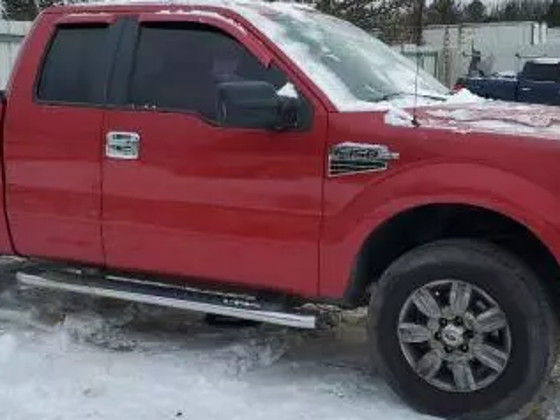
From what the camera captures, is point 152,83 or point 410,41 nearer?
point 152,83

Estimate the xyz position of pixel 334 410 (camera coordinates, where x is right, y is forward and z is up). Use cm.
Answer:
(26, 408, -95)

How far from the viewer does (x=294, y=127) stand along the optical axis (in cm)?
416

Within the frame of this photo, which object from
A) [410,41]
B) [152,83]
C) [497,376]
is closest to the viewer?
[497,376]

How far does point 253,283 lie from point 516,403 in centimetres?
140

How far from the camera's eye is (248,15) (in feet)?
15.2

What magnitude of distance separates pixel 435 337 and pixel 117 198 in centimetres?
187

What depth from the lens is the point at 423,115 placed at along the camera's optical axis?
418 cm

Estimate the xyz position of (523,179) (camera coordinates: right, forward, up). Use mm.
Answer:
(1049, 3748, 133)

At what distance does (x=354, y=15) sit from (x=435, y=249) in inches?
1008

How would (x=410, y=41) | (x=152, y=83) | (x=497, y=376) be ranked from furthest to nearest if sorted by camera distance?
(x=410, y=41) → (x=152, y=83) → (x=497, y=376)

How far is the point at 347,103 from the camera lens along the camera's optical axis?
13.9 feet

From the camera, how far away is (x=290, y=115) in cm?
414

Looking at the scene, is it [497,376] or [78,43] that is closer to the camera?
[497,376]

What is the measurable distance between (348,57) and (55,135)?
1.70 meters

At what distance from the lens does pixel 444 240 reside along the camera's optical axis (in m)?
4.04

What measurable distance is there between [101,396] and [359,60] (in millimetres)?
2287

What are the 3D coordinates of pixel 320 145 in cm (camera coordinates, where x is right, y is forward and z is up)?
(19, 413, 31)

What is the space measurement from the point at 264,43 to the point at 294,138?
589mm

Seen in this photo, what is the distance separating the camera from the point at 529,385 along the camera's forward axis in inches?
150

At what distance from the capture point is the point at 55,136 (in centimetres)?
486

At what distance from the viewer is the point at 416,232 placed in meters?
4.33
